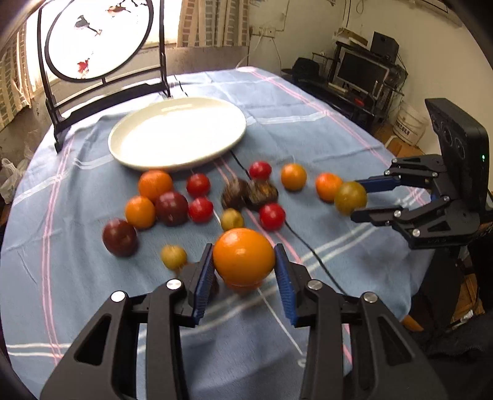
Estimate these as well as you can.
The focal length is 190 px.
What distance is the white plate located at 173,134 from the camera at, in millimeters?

325 millimeters.

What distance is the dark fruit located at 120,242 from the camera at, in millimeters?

162 millimeters.

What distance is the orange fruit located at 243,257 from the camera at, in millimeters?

98 millimeters.

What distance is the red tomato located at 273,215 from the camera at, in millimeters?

207 millimeters.

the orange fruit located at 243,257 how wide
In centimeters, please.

3.5 centimeters.

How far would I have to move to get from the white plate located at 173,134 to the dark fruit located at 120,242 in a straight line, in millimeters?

235 millimeters.

